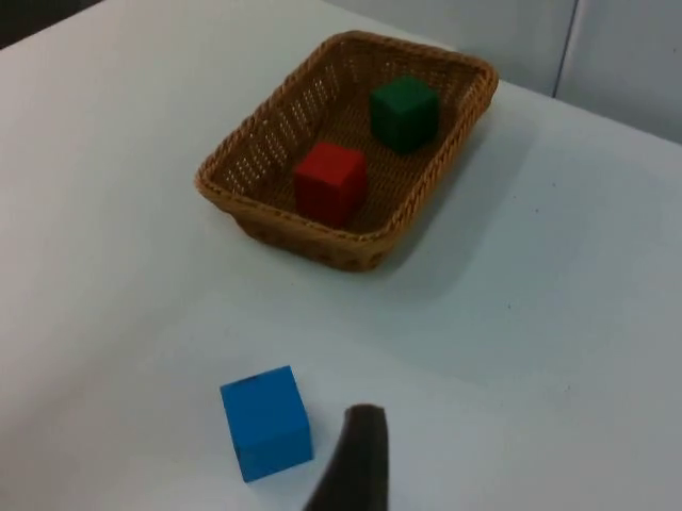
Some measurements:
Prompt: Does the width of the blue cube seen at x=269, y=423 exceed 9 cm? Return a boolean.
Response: False

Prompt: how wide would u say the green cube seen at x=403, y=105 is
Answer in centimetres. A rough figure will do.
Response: 7

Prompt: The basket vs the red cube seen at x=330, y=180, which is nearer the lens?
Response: red cube

